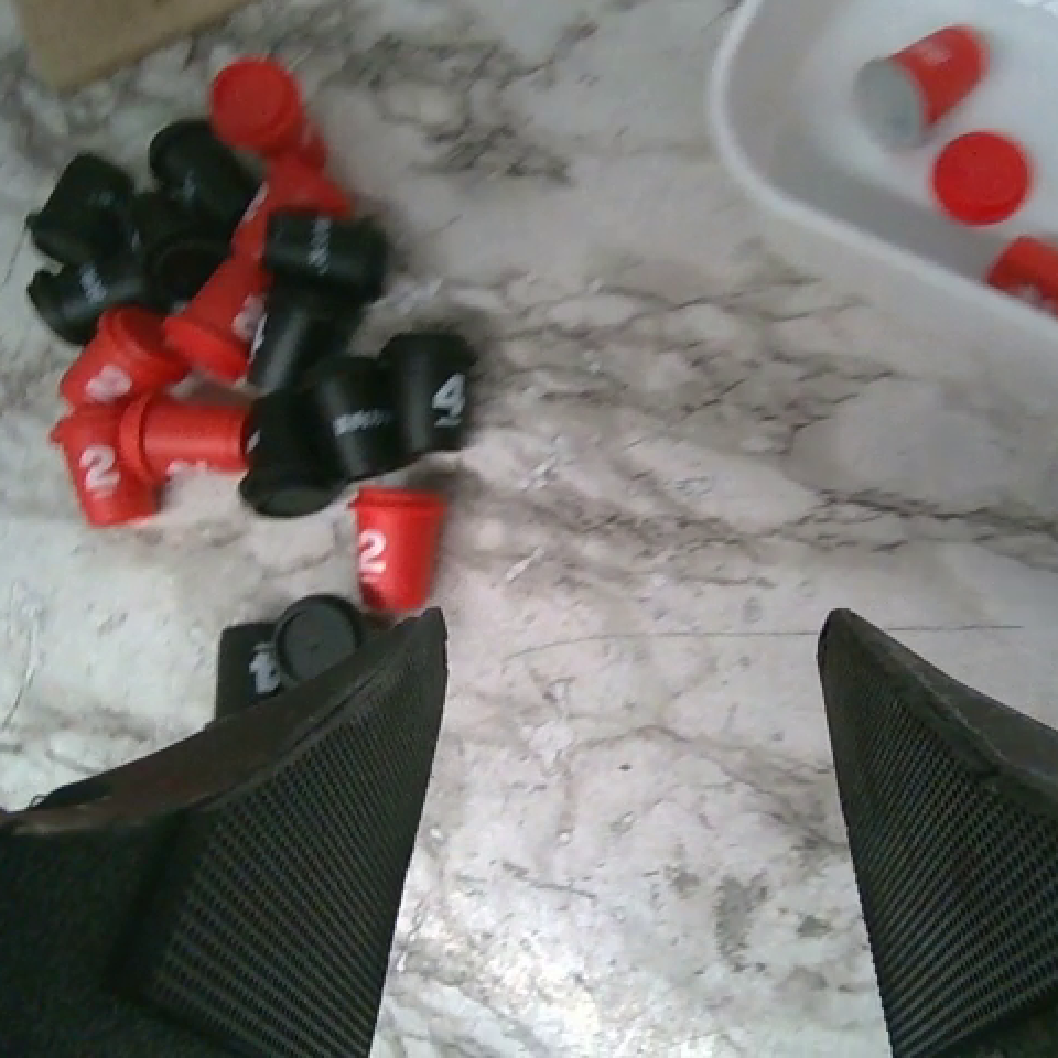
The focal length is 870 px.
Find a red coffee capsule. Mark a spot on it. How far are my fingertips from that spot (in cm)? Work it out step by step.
Where the fingertips would meet: pixel (612, 638), depth ≈ 14.9 cm
Red coffee capsule: pixel (128, 362), depth ≈ 33.3 cm
Forward = object depth − fingertip depth = 33.3 − 14.9 = 18.4 cm
Right of the fingertips ≈ -19.5 cm
Down from the fingertips ≈ -8.4 cm
Distance = √(forward² + right² + down²) = √(18.4² + (-19.5)² + (-8.4)²) = 28.1 cm
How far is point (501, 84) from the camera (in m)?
0.362
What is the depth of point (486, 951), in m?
0.314
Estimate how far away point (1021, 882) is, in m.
0.071
